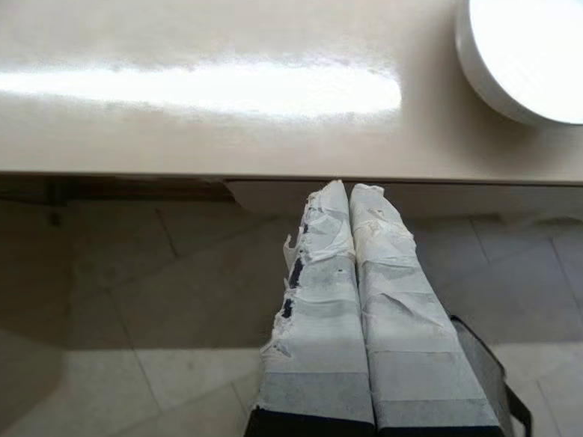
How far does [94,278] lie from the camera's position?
3.848 ft

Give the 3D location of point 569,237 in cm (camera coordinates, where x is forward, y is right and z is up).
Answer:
(127.0, 73.9, -5.1)

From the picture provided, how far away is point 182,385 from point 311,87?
3.389 feet

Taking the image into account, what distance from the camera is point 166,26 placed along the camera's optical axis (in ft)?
0.98

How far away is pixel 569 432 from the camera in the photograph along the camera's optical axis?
122.2 cm

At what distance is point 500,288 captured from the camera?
4.061 ft

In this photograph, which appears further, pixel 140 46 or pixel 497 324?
pixel 497 324

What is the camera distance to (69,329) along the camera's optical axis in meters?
1.16

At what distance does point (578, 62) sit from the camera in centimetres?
28.8

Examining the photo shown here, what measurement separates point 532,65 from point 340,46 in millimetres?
119

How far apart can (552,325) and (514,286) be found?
145 millimetres

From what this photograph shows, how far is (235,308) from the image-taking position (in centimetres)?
119.3

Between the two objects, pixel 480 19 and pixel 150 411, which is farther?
pixel 150 411

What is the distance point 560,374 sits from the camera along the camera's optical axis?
123.4cm

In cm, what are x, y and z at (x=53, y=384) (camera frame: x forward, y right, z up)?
(108.1, -52.7, -36.9)

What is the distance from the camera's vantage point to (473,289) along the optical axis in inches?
48.51

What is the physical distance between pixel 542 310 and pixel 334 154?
1.16m

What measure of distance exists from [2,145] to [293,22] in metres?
0.19

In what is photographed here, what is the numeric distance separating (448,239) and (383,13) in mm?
1002

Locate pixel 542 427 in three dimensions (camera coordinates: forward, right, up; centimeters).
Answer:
(121.7, 64.9, -54.0)

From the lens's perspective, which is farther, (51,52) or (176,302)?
(176,302)
